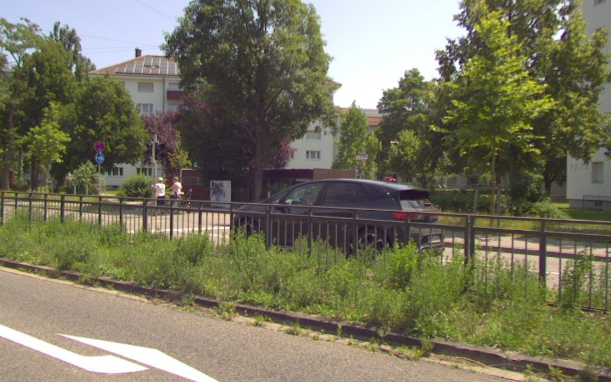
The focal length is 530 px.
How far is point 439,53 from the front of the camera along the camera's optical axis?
2458 cm

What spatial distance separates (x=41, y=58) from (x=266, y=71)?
32119 mm

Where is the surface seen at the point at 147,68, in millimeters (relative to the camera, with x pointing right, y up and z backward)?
(-20019, 14997, -64668)

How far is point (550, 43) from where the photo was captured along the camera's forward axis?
25.0m

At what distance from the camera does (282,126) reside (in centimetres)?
2904

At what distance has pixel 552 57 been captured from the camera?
72.3 ft

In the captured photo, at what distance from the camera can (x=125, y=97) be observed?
42.3 meters

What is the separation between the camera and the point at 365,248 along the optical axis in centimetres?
792

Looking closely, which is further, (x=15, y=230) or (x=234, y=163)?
(x=234, y=163)

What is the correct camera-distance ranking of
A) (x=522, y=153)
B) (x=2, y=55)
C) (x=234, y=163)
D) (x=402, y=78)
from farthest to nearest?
(x=402, y=78)
(x=2, y=55)
(x=234, y=163)
(x=522, y=153)

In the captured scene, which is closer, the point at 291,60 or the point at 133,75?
the point at 291,60

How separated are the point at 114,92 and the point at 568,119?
3310cm

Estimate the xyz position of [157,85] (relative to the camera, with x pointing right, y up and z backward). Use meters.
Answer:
(-18.84, 13.00, -65.31)

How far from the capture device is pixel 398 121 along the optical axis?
242ft

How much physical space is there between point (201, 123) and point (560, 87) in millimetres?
17958

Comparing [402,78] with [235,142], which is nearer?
[235,142]

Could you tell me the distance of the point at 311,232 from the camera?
8.49 m

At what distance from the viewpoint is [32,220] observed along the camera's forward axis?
11229 mm

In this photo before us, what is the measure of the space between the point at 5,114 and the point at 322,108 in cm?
3350

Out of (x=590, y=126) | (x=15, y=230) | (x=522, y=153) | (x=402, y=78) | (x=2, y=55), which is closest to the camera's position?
(x=15, y=230)

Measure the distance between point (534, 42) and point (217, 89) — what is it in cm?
1475

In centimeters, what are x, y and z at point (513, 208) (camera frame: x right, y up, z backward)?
(216, -18, -585)

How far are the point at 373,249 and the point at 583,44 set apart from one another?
20.0 metres
